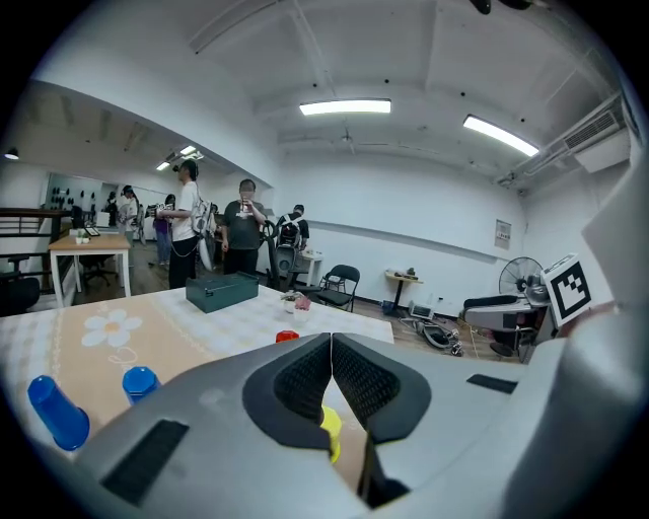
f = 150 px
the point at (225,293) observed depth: 42 cm
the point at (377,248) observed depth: 272 cm
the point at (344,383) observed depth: 8 cm
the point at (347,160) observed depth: 275 cm
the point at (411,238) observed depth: 255 cm
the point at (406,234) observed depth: 254 cm
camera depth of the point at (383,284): 270 cm
